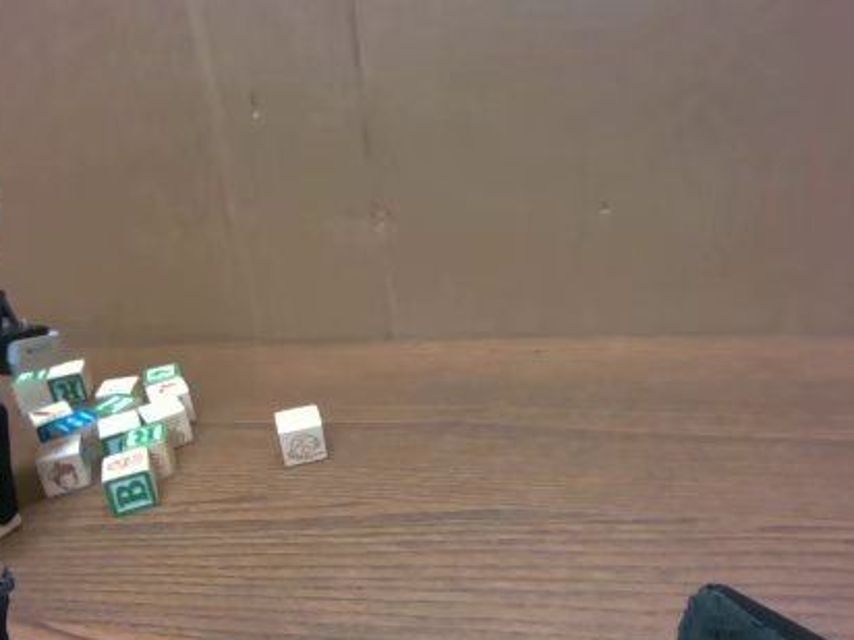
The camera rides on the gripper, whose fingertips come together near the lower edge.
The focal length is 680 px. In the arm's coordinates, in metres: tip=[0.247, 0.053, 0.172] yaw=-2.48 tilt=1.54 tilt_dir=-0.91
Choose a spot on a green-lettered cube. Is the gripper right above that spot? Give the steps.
Green-lettered cube: pixel (148, 438)
Spot straight below the gripper: below the image
Gap right in the image: about -0.173 m
Gap up in the image: about 0.335 m
Image right, in the arm's axes = (cos(yaw), sin(yaw)) = (cos(-2.48), sin(-2.48)) = (-0.789, -0.614)
Image up, in the arm's axes = (-sin(yaw), cos(yaw)) = (0.614, -0.789)
Move = gap right * image right + gap up * image up = -0.173 * (-0.789, -0.614) + 0.335 * (0.614, -0.789) = (0.342, -0.158) m
Target = tip + move = (0.247, 0.053) + (0.342, -0.158) = (0.589, -0.105) m
Distance to move = sqrt(0.342^2 + (-0.158)^2) = 0.377 m
Lined up (within 0.02 m)? 0.377 >= 0.02, so no
